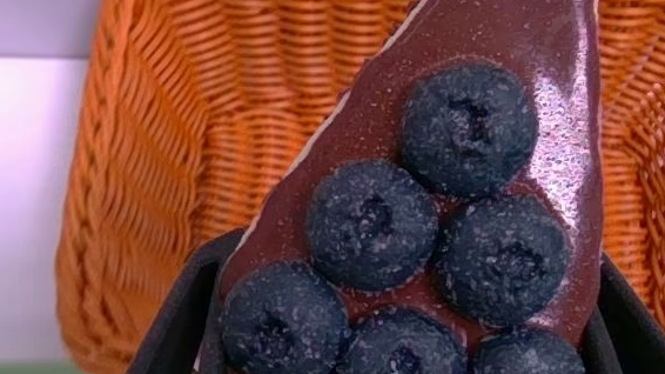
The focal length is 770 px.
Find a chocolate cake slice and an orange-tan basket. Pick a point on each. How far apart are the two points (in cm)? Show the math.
Chocolate cake slice: at (408, 287), depth: about 10.8 cm
Orange-tan basket: at (247, 22), depth: about 34.9 cm
Difference across the image: about 13.1 cm
Depth difference = 34.9 - 10.8 = 24.1 cm
Total distance = sqrt(difference across the image^2 + depth difference^2) = sqrt(13.1^2 + 24.1^2) = 27.4 cm
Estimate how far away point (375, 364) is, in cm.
10.3
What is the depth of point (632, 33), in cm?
34.9
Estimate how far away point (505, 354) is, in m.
0.104
